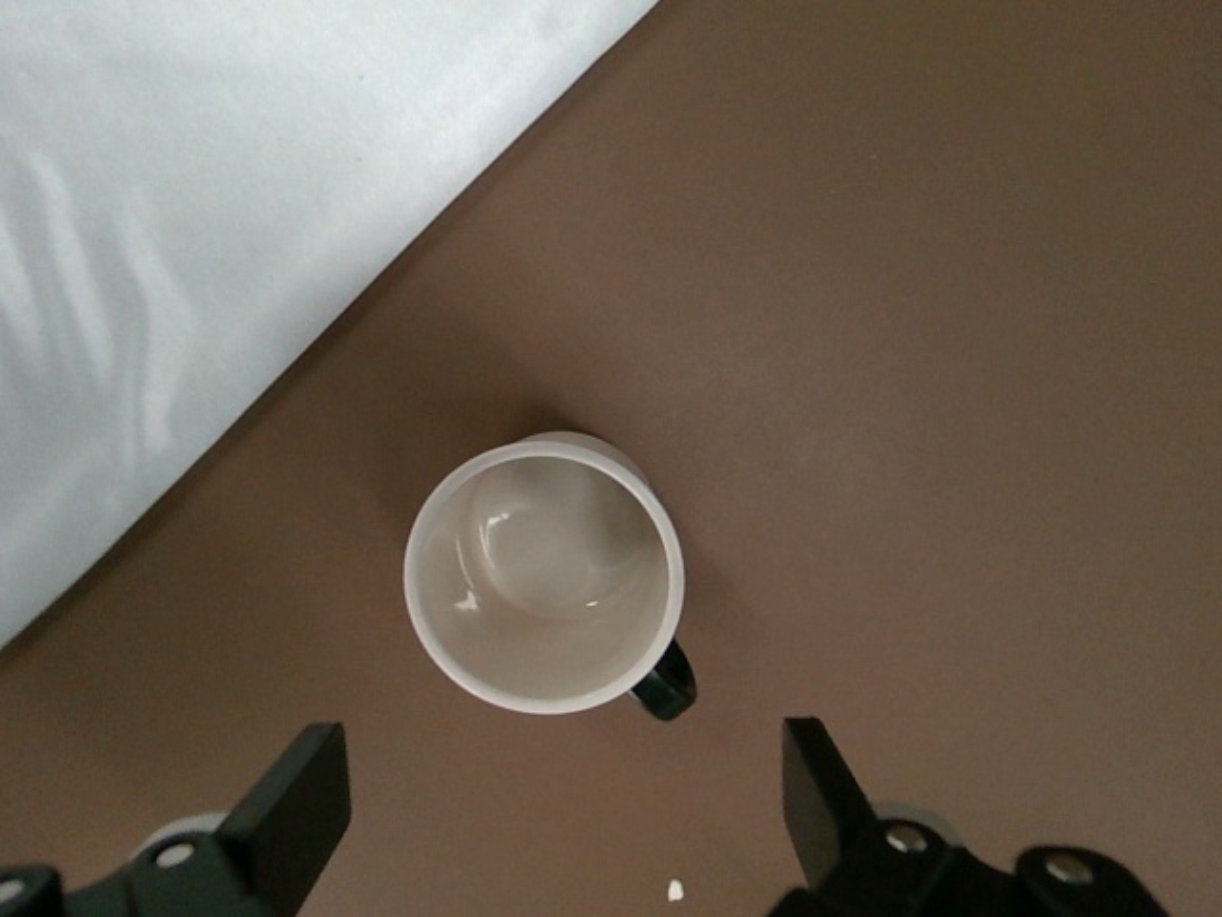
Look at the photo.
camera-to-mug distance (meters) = 0.334
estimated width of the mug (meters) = 0.097
